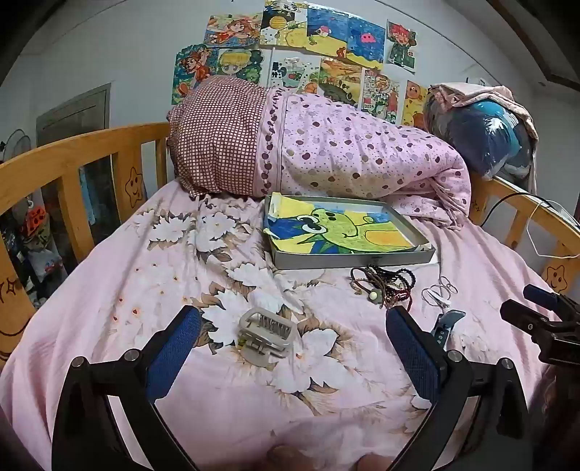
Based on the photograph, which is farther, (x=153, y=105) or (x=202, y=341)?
(x=153, y=105)

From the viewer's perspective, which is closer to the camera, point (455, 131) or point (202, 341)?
point (202, 341)

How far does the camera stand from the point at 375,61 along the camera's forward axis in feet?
3.068

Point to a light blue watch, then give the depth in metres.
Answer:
(448, 322), 0.193 metres

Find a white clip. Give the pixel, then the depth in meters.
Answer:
(438, 299), 0.317 meters

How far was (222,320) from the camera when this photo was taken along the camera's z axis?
25.2cm

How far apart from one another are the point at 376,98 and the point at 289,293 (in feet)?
4.390

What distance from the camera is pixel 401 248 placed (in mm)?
462

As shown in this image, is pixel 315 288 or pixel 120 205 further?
pixel 120 205

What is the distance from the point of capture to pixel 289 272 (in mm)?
357

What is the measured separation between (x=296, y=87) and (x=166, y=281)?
3.876ft

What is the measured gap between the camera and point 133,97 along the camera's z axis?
837 mm

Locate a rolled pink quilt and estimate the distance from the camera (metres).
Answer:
[355,152], 0.516 metres

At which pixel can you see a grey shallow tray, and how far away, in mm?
(348, 259), 371 mm

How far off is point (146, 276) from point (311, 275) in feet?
0.848

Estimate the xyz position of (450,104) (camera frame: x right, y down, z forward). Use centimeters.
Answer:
(60.2, -52.9, 55.2)

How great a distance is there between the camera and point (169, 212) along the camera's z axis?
463mm

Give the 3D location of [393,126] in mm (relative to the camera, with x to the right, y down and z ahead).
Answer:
(332, -382, 597)

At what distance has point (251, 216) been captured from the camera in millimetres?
515

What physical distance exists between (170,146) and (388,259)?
0.683 m

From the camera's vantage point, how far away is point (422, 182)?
61.3 centimetres
